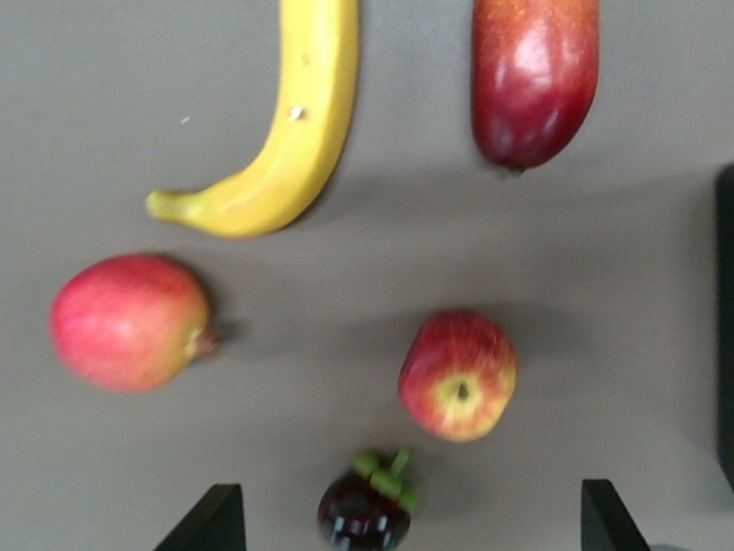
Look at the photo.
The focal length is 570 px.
If this photo were flipped horizontally, left to right, would the apple be on the left or right side of the banana? Answer in JSON. -> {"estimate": "left"}
Going straight to the apple from the banana, does the wrist move toward the image's left or right side? Answer in JSON. -> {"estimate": "right"}
If you pan a magnifier upward starting at the photo's bottom edge, which of the banana or the apple does it pass over first? Answer in JSON. -> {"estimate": "the apple"}
